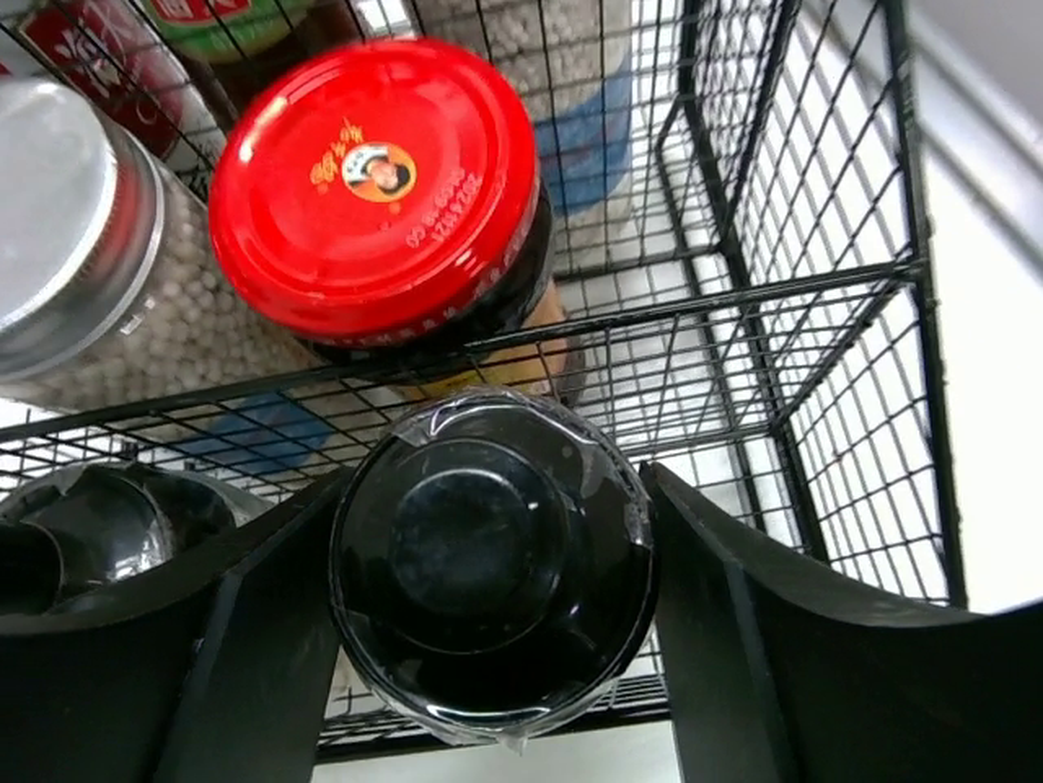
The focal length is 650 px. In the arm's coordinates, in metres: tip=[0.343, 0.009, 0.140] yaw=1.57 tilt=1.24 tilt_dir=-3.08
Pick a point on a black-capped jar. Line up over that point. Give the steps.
Black-capped jar: pixel (489, 563)
Where the gripper would land: (502, 479)
Offset right in the image: about 0.007 m (as if seen from straight overhead; perspective puts the point's pixel left of the landing spot)
Offset up in the image: about -0.023 m
Image right, in the arm's axes = (cos(yaw), sin(yaw)) = (cos(1.57), sin(1.57)) = (0.001, 1.000)
Image up, in the arm's axes = (-sin(yaw), cos(yaw)) = (-1.000, 0.001)
Move = offset right * image right + offset up * image up = 0.007 * (0.001, 1.000) + (-0.023) * (-1.000, 0.001) = (0.023, 0.007) m
New position = tip + move = (0.343, 0.009) + (0.023, 0.007) = (0.366, 0.016) m
Length of the move = sqrt(0.023^2 + 0.007^2) = 0.024 m
Already lined up (within 0.02 m)? 0.024 >= 0.02, so no
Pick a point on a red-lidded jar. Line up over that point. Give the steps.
Red-lidded jar: pixel (375, 188)
Where the gripper would land: (502, 479)
Offset right in the image: about -0.012 m
Offset up in the image: about 0.042 m
Image right, in the arm's axes = (cos(yaw), sin(yaw)) = (cos(1.57), sin(1.57)) = (0.001, 1.000)
Image up, in the arm's axes = (-sin(yaw), cos(yaw)) = (-1.000, 0.001)
Move = offset right * image right + offset up * image up = -0.012 * (0.001, 1.000) + 0.042 * (-1.000, 0.001) = (-0.042, -0.012) m
New position = tip + move = (0.343, 0.009) + (-0.042, -0.012) = (0.301, -0.003) m
Length of the move = sqrt((-0.042)^2 + (-0.012)^2) = 0.044 m
Already lined up (within 0.02 m)? 0.044 >= 0.02, so no
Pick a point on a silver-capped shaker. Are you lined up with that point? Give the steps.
Silver-capped shaker: pixel (66, 229)
Where the gripper would land: (502, 479)
Offset right in the image: about -0.060 m
Offset up in the image: about 0.030 m
Image right, in the arm's axes = (cos(yaw), sin(yaw)) = (cos(1.57), sin(1.57)) = (0.001, 1.000)
Image up, in the arm's axes = (-sin(yaw), cos(yaw)) = (-1.000, 0.001)
Move = offset right * image right + offset up * image up = -0.060 * (0.001, 1.000) + 0.030 * (-1.000, 0.001) = (-0.030, -0.060) m
New position = tip + move = (0.343, 0.009) + (-0.030, -0.060) = (0.313, -0.051) m
Length of the move = sqrt((-0.030)^2 + (-0.060)^2) = 0.067 m
Lined up (within 0.02 m)? 0.067 >= 0.02, so no
